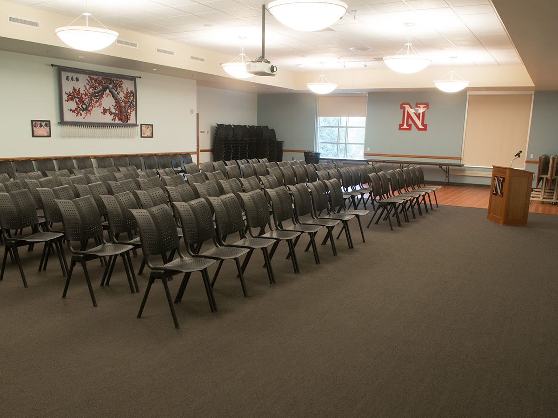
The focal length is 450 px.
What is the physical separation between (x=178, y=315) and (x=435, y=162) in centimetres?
1365

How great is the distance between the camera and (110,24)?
9271mm

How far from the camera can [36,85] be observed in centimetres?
999

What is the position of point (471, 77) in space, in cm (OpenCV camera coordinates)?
(574, -391, 1341)

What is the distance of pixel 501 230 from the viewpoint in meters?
8.29

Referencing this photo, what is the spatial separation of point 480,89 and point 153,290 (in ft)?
42.3

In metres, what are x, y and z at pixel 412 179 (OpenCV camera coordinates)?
(2.98, -0.66, 10.05)

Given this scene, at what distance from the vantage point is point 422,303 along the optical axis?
456cm

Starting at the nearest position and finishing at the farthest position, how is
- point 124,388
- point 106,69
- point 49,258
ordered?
point 124,388 < point 49,258 < point 106,69

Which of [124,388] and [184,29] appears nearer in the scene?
[124,388]

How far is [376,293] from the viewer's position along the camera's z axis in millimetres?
4793

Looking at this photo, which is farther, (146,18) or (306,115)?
(306,115)

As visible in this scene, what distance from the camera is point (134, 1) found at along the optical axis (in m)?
7.40

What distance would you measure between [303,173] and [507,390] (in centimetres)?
708

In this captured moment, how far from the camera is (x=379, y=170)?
36.1 feet

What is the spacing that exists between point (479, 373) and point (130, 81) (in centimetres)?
1140

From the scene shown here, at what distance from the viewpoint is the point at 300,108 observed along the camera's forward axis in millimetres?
18225

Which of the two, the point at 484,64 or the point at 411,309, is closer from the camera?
the point at 411,309

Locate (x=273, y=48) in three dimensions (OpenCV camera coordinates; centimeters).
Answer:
(-15, -399, 1104)

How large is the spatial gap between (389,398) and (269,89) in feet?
48.4

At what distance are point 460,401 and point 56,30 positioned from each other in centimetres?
700

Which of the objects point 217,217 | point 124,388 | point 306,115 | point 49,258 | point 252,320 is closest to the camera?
point 124,388

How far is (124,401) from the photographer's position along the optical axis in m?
2.76
